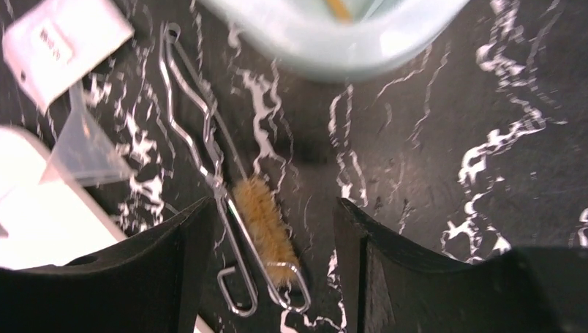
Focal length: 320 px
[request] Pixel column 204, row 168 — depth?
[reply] Around 244 mm.
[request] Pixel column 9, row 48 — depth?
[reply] Around 226 mm.
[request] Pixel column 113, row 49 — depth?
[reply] Around 216 mm.
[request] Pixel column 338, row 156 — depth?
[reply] Around 233 mm.
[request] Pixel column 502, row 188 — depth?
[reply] Around 229 mm.
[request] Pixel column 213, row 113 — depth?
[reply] Around 233 mm.
